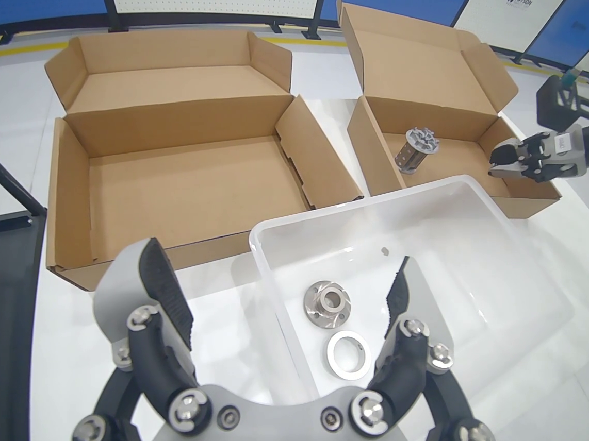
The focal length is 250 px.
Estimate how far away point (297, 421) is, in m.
0.061
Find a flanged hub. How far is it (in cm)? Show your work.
Location: (326, 304)
Endpoints: (309, 287), (344, 322)
Apparent size = sqrt((344 - 309)^2 + (322 - 287)^2) = 49 px
Real size: about 5.8 cm
Distance = focal length * real size / apparent size = 250 * 5.8 / 49 = 29.6 cm
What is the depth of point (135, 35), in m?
0.409
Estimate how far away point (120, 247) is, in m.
0.301
